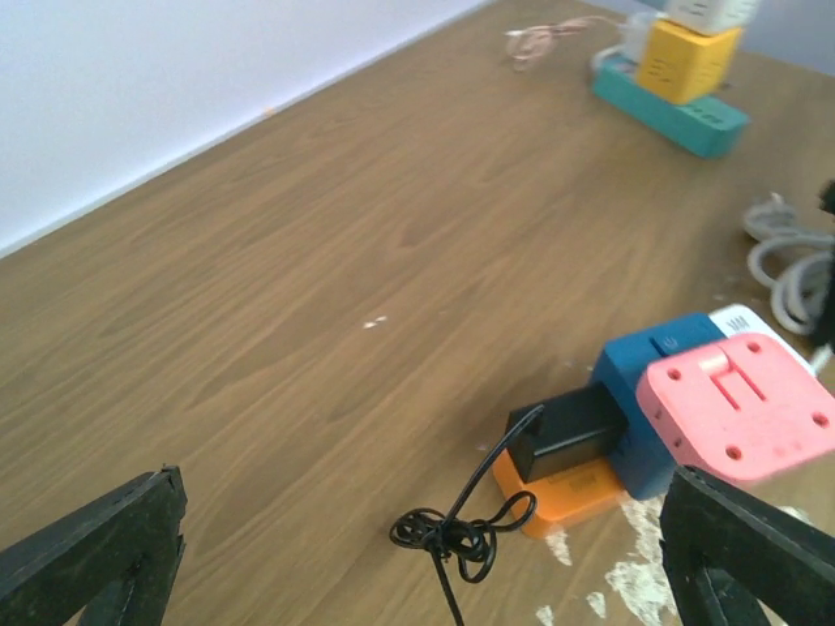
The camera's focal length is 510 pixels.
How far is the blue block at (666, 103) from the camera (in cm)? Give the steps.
Real size ≈ 15.9 cm
Endpoints: (600, 67), (736, 142)
Apparent size = √((736 − 600)² + (142 − 67)²) = 155 px
Depth = focal length × real size ÷ apparent size = 510 × 15.9 ÷ 155 = 52.3 cm
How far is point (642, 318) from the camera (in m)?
0.366
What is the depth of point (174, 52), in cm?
43.1
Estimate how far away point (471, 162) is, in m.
0.481
